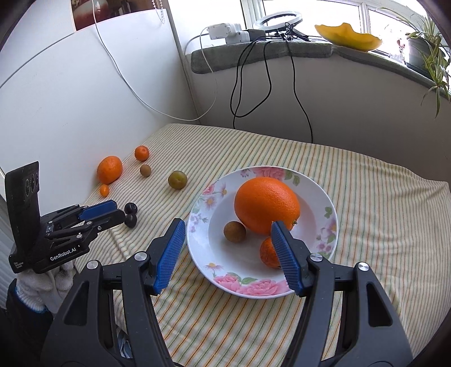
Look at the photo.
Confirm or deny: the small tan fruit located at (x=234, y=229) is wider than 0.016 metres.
yep

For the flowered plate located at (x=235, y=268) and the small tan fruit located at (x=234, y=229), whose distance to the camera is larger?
the small tan fruit

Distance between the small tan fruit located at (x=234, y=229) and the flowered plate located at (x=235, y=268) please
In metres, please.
0.045 metres

